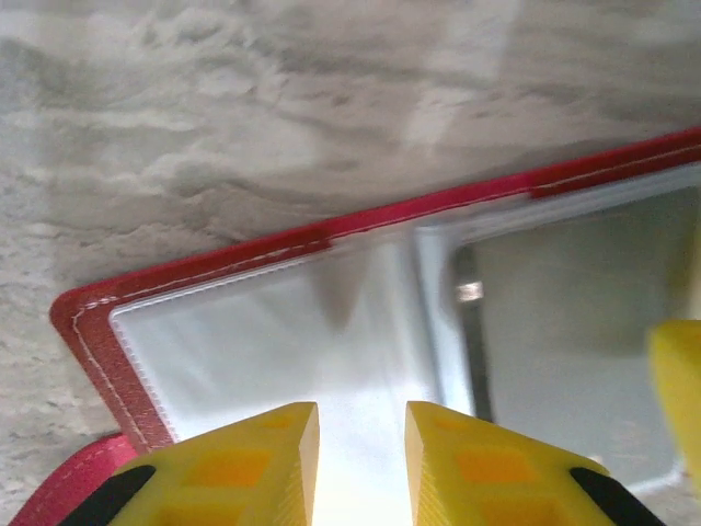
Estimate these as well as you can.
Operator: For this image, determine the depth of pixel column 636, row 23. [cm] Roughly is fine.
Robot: 8
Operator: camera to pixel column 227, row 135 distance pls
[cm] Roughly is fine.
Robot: 8
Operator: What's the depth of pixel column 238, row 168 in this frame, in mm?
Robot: 84
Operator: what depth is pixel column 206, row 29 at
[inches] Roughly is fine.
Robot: 3
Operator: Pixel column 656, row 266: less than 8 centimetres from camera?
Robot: nope
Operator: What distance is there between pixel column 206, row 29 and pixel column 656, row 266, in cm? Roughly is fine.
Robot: 11
